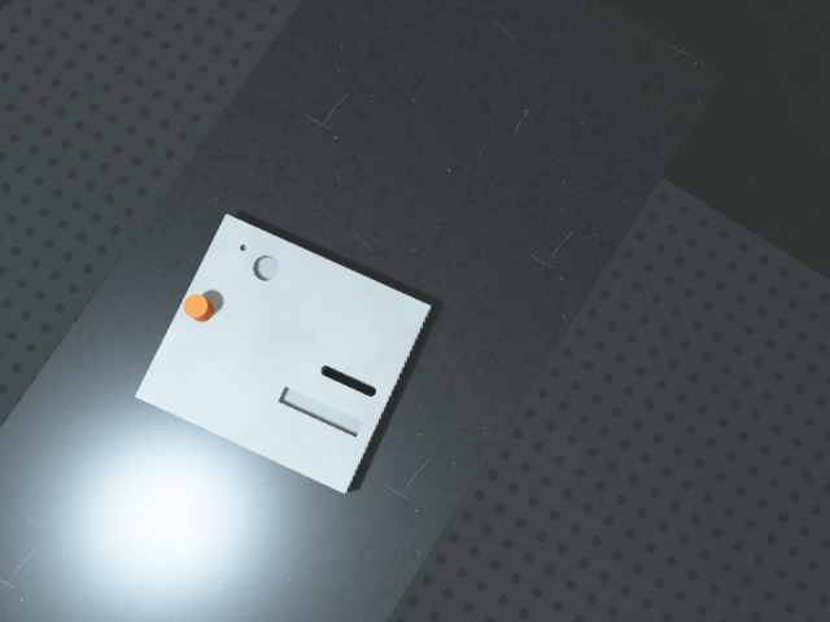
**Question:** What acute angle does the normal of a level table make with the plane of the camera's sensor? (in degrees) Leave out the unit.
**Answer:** 82

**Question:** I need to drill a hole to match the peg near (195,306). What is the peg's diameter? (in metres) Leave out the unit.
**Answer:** 0.015

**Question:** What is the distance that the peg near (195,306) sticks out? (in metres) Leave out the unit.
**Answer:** 0.019

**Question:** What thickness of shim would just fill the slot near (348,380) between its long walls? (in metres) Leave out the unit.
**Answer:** 0.007

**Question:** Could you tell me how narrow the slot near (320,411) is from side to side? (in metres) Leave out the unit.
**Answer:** 0.011

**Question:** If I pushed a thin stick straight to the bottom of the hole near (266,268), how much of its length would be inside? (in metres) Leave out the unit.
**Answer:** 0.007

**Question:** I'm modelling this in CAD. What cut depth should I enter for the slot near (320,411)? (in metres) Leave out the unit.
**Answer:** 0.007

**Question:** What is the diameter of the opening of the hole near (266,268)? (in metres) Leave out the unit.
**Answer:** 0.017

